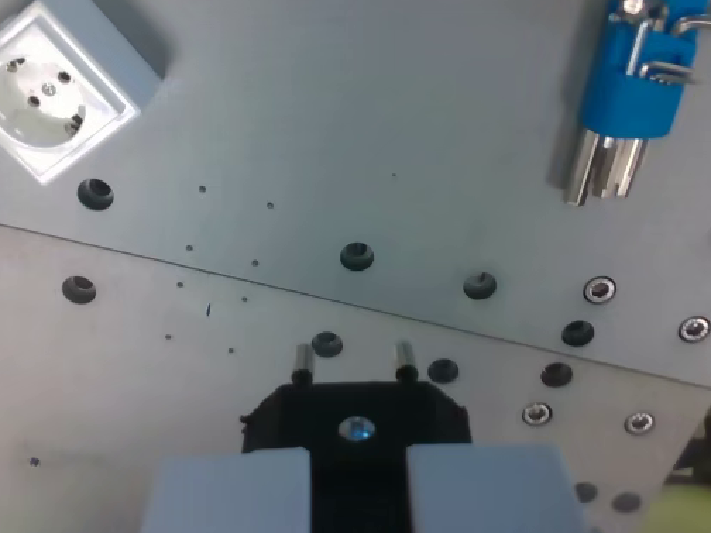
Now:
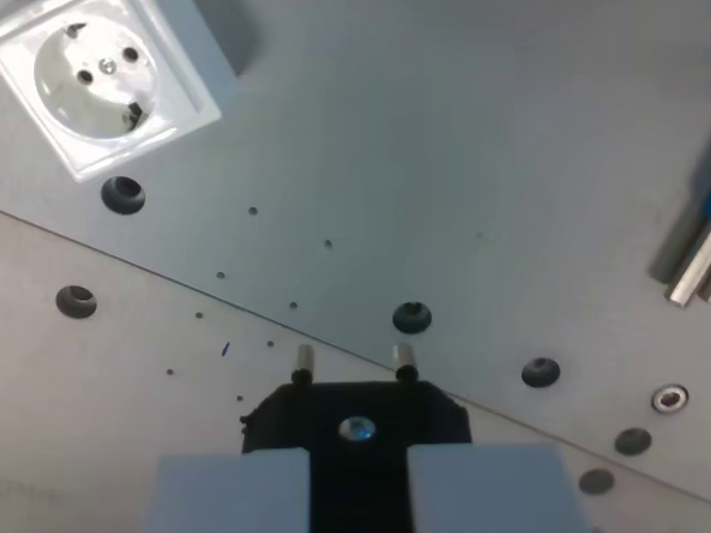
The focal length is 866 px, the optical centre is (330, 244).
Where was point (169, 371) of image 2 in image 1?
[167, 336]
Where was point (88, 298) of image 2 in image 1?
[89, 286]
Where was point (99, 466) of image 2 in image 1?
[130, 427]
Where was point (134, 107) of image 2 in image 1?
[76, 118]
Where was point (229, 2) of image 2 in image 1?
[141, 20]
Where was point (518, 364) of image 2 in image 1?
[458, 281]
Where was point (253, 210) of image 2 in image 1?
[202, 188]
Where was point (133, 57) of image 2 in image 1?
[66, 78]
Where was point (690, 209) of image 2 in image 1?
[568, 119]
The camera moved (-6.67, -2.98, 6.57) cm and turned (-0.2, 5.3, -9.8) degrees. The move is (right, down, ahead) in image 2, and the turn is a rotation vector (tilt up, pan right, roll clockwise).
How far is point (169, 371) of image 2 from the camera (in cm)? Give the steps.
Match in image 1: (167, 336)
Lens distortion: small
Corrected for the turn = (167, 336) rotated by (0.2, -5.3, 9.8) degrees = (69, 298)
Disparity in x = 69 − 169 = -100 px
Pixels from centre = 69 − 330 = -261 px
Depth = (focal length × move right − pixels from centre × move ahead) ÷ disparity = (866 × (-6.67) − (-261) × 6.57) ÷ (-100) = (-5776.22 − (-1714.77)) ÷ (-100) = -4061.45 ÷ (-100) = 40.6 cm
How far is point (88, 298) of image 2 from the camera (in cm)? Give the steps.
Match in image 1: (89, 286)
Lens distortion: small
Corrected for the turn = (89, 286) rotated by (0.2, -5.3, 9.8) degrees = (-3, 234)
Disparity in x = -3 − 88 = -91 px
Pixels from centre = -3 − 330 = -333 px
Depth = (focal length × move right − pixels from centre × move ahead) ÷ disparity = (866 × (-6.67) − (-333) × 6.57) ÷ (-91) = (-5776.22 − (-2187.81)) ÷ (-91) = -3588.41 ÷ (-91) = 39.4 cm
